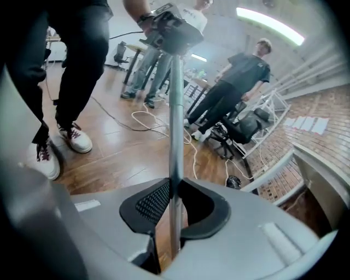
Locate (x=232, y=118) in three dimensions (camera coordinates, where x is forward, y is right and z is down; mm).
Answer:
(1782, 1413, -494)

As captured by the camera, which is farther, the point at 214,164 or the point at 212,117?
the point at 212,117

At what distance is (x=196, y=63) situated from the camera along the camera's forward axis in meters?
2.533

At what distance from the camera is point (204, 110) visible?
107.4cm

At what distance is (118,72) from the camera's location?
6.138 ft

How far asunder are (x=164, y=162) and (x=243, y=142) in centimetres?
124.7

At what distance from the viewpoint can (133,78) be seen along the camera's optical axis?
0.855 meters

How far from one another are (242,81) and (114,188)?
1.378 meters

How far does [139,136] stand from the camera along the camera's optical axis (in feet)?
1.968

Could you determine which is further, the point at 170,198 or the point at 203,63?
the point at 203,63

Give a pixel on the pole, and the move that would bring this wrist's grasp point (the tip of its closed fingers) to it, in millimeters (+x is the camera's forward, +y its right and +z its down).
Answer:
[176, 120], offset (-6, 7, -74)

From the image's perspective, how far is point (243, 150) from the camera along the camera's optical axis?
1.965 m

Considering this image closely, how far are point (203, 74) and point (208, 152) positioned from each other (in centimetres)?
139.4

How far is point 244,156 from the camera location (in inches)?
73.15

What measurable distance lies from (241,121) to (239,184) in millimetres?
1179

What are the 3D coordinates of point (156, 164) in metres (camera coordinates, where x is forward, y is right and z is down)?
(0.507, -0.126, 0.173)

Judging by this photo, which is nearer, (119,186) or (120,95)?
(119,186)

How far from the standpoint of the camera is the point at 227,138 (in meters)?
1.300
